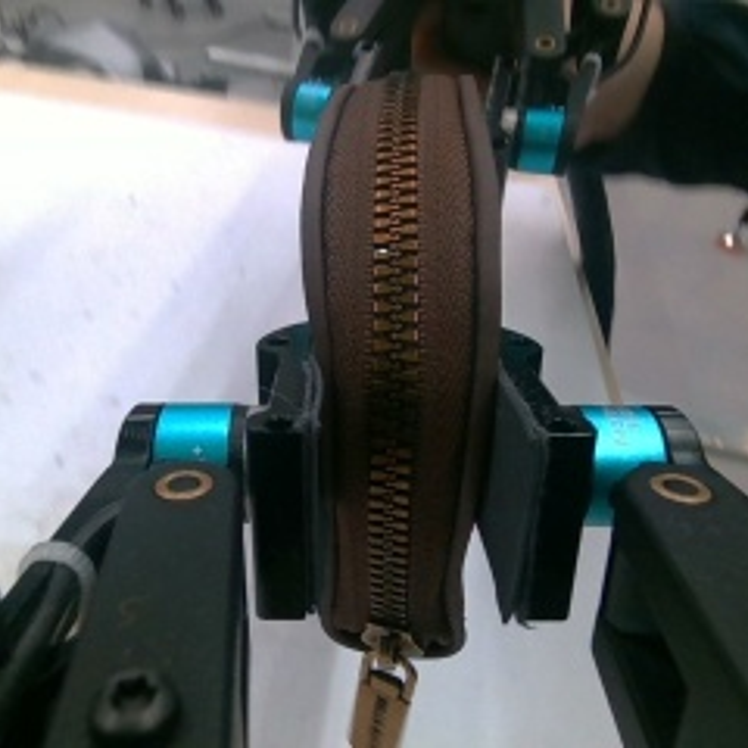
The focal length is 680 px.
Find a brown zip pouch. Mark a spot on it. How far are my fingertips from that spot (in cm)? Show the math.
Where the fingertips would meet: at (391, 418), depth ≈ 11.4 cm
Brown zip pouch: at (400, 201), depth ≈ 8.7 cm
Forward = object depth - fingertip depth = 8.7 - 11.4 = -2.7 cm
Right of the fingertips ≈ -0.1 cm
Down from the fingertips ≈ -3.0 cm
Distance = √(forward² + right² + down²) = √((-2.7)² + (-0.1)² + (-3.0)²) = 4.0 cm
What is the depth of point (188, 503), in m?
0.070
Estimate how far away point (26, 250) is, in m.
0.319
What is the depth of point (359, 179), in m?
0.089
